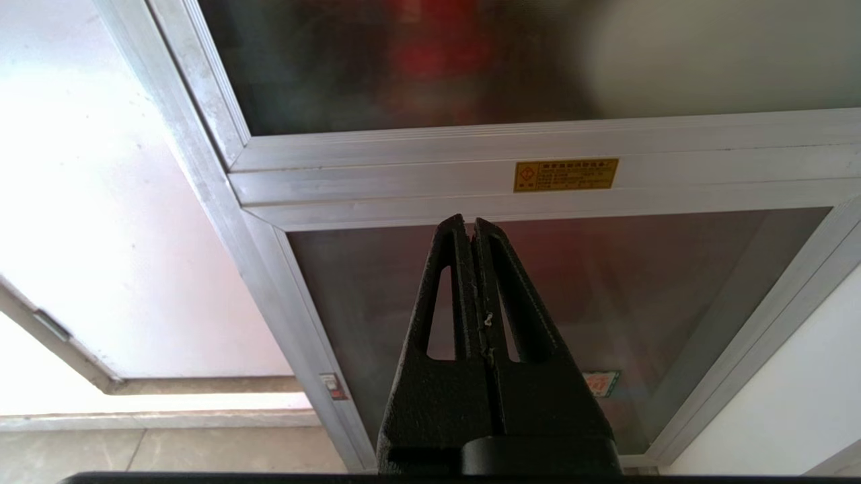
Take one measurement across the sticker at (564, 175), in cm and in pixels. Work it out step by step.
Real span: about 8.9 cm
Edges: (515, 177), (615, 173)
Apparent span = sqrt((615 - 515)^2 + (177 - 173)^2) = 100 px
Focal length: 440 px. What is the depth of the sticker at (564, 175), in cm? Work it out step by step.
Depth = focal length * real span / apparent span = 440 * 8.9 / 100 = 39.2 cm
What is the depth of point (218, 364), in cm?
105.4
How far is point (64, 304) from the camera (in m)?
0.892
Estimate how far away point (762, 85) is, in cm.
33.9
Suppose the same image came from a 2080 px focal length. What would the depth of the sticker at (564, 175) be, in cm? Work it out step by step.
Depth = focal length * real span / apparent span = 2080 * 8.9 / 100 = 185.1 cm
